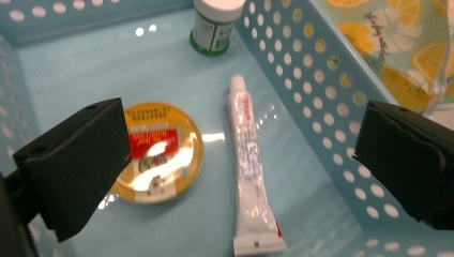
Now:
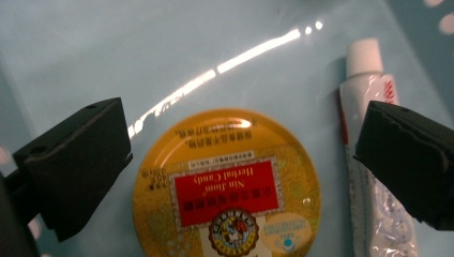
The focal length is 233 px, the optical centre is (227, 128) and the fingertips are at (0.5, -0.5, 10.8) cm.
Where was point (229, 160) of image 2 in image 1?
[153, 127]
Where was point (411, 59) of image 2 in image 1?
[272, 90]
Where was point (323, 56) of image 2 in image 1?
[221, 85]
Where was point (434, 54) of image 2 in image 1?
[279, 86]
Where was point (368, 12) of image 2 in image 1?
[247, 66]
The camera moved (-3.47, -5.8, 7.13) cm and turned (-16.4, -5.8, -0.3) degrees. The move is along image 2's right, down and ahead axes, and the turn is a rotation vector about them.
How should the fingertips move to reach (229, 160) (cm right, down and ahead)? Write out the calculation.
Same point in image 1: (153, 127)
Lens distortion: small
Corrected for the turn = (153, 127) rotated by (16.4, 5.8, 0.3) degrees = (176, 59)
Disparity in y = 59 - 160 = -101 px
Pixels from centre = 59 - 128 = -69 px
Depth = (focal length * move down - pixels from centre * move ahead) / disparity = (233 * (-5.8) - (-69) * 7.13) / (-101) = (-1351.4 - (-491.97)) / (-101) = -859.43 / (-101) = 8.5 cm
Right of the camera = (x - centre x) * depth / focal length = (229 - 227) * 8.5 / 233 = 0.1 cm
Down from the camera = (y - centre y) * depth / focal length = (160 - 128) * 8.5 / 233 = 1.2 cm
Offset = (right, down, depth) - fingertips = (0.1, 1.2, 8.5) - (0.5, -0.5, 10.8) = (-0.4, 1.7, -2.3) cm
Between the fingers? maybe
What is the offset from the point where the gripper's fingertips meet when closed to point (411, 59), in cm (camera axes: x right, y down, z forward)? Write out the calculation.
Same point in image 1: (272, 90)
Lens distortion: small
Corrected for the turn = (272, 90) rotated by (16.4, 5.8, 0.3) degrees = (303, 14)
Disparity in x = 303 - 411 = -108 px
Pixels from centre = 303 - 227 = 76 px
Depth = (focal length * move right - pixels from centre * move ahead) / disparity = (233 * (-3.47) - 76 * 7.13) / (-108) = (-808.51 - 541.88) / (-108) = -1350.39 / (-108) = 12.5 cm
Right of the camera ~ 10.0 cm
Down from the camera ~ -3.8 cm
Offset = (right, down, depth) - fingertips = (10.0, -3.8, 12.5) - (0.5, -0.5, 10.8) = (9.5, -3.3, 1.7) cm
Between the fingers? no
